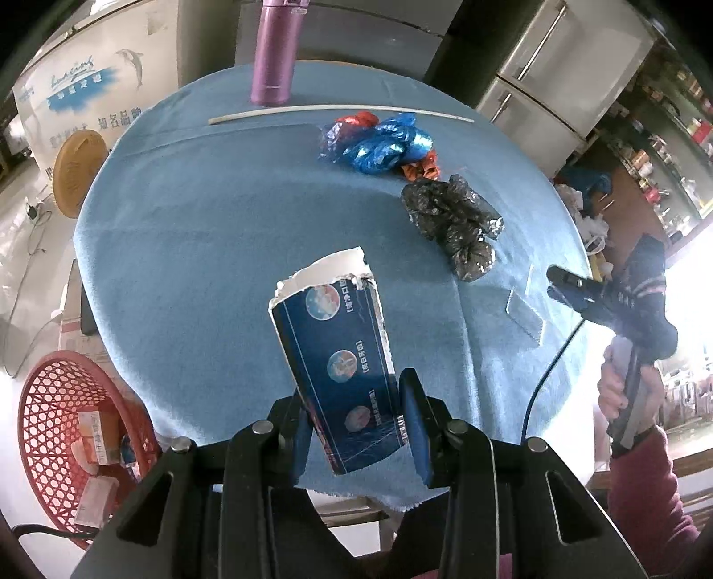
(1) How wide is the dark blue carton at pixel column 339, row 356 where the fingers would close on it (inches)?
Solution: My estimate is 1.4 in.
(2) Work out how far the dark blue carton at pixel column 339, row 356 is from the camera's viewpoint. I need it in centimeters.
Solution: It's roughly 9.2 cm from the lens.
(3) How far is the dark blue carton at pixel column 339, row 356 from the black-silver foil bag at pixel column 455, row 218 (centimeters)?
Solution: Around 21.8 cm, point to point.
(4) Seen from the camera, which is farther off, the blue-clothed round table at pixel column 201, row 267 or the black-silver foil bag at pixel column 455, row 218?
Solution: Farther: the black-silver foil bag
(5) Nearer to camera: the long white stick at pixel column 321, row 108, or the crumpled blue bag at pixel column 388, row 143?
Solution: It's the crumpled blue bag.
